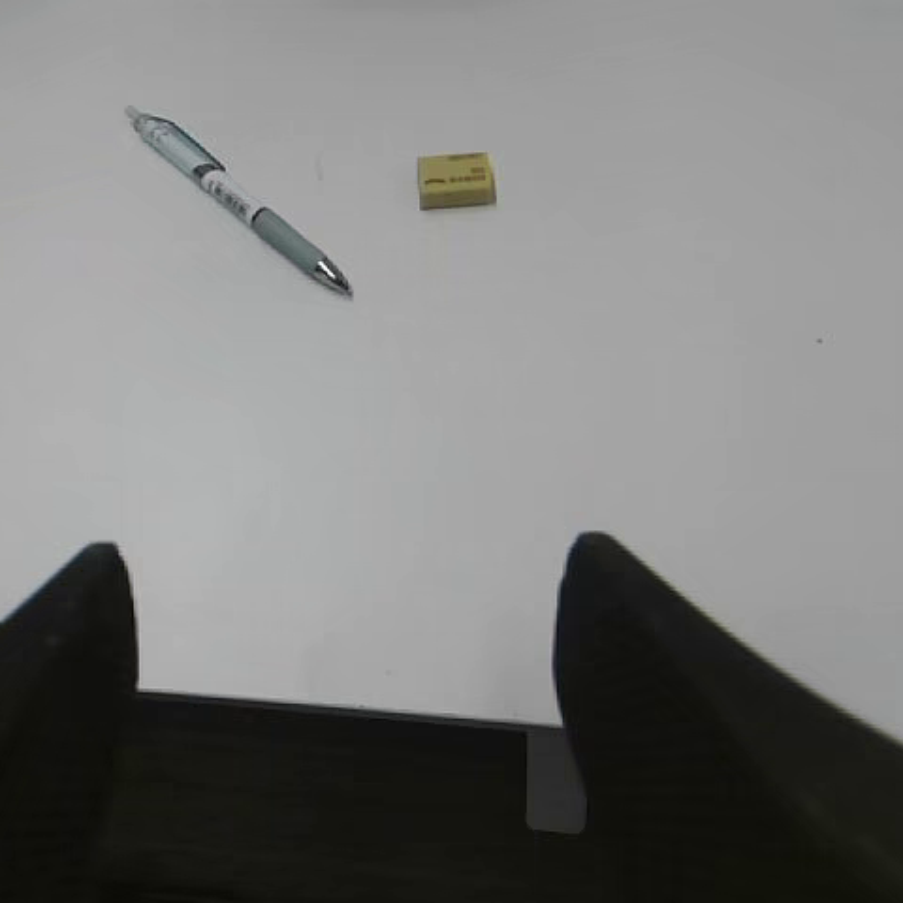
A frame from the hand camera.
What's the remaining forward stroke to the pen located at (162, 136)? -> 13.6 inches
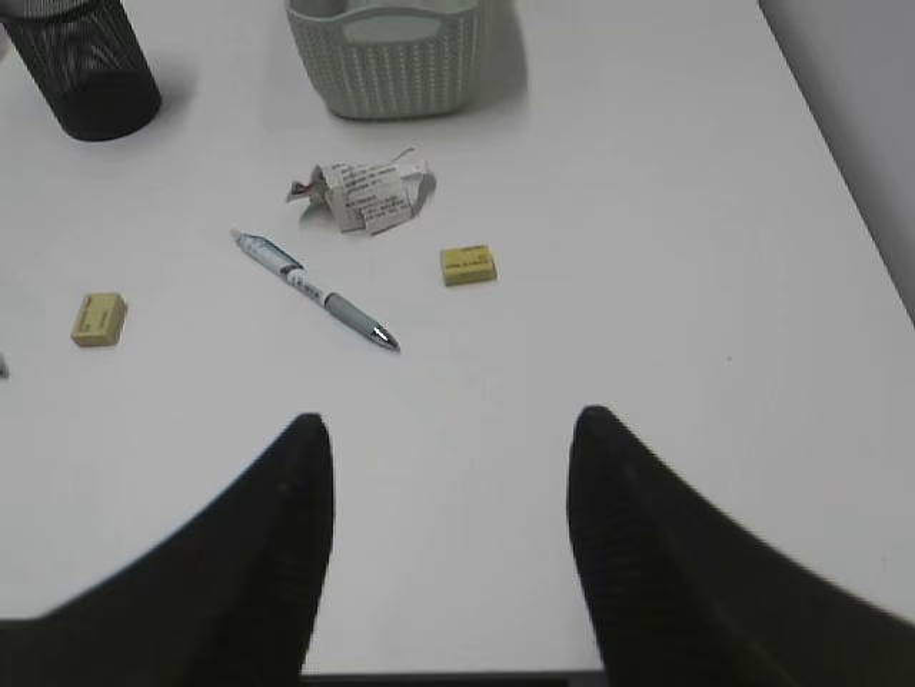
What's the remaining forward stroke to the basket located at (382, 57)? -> 16.3 inches
